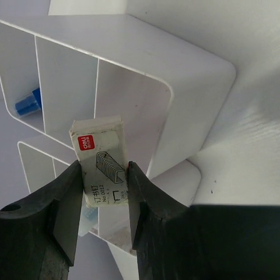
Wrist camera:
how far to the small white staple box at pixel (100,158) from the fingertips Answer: 0.7 inches
